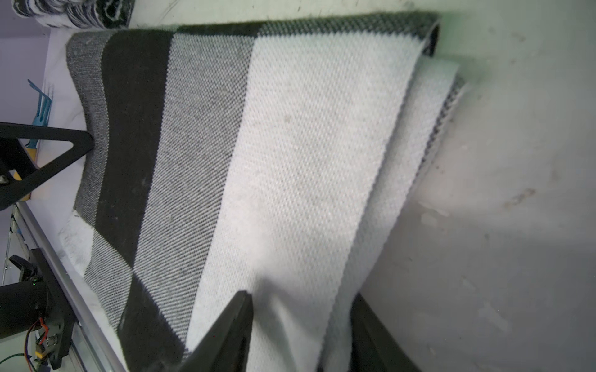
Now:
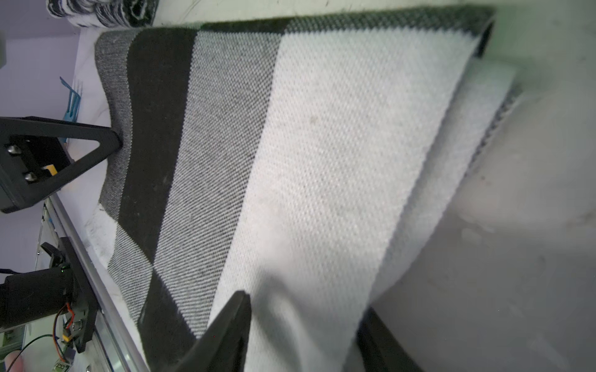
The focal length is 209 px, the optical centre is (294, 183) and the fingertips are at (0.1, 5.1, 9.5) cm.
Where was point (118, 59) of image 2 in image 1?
[92, 61]
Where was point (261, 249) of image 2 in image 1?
[242, 244]
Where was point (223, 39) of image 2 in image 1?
[199, 41]
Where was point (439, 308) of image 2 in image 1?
[406, 288]
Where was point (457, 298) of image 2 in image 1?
[420, 277]
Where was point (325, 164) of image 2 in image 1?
[300, 159]
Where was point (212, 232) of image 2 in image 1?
[193, 231]
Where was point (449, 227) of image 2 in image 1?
[411, 212]
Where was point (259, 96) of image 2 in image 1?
[235, 96]
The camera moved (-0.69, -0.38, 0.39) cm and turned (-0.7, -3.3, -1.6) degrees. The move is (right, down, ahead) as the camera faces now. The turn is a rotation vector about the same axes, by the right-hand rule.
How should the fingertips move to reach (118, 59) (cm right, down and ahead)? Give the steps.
Same point in image 1: (92, 61)
Lens distortion: small
Without the rotation = (92, 61) rotated by (0.7, 3.3, 1.6) degrees = (116, 59)
Parallax in x = 116 - 118 = -2 px, too small to triangulate
Depth ~ 19.8 cm
Right of the camera ~ -16.7 cm
Down from the camera ~ -11.0 cm
Offset = (right, down, depth) - fingertips = (-16.7, -11.0, 19.8) - (0.1, 5.1, 9.5) = (-16.8, -16.1, 10.3) cm
If I closed now, would that point be between the fingertips? no
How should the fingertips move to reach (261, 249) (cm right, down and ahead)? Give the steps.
Same point in image 1: (242, 244)
Lens distortion: small
Without the rotation = (242, 244) rotated by (0.7, 3.3, 1.6) degrees = (253, 239)
Parallax in y = 239 - 249 = -10 px
Pixels from centre = 239 - 183 = 56 px
Depth = (focal length * move down - pixels from centre * move ahead) / parallax = (209 * (-0.38) - 56 * 0.39) / (-10) = (-79.42 - 21.84) / (-10) = -101.26 / (-10) = 10.1 cm
Right of the camera ~ -1.6 cm
Down from the camera ~ 3.0 cm
Offset = (right, down, depth) - fingertips = (-1.6, 3.0, 10.1) - (0.1, 5.1, 9.5) = (-1.7, -2.1, 0.6) cm
If I closed now, would that point be between the fingertips? maybe
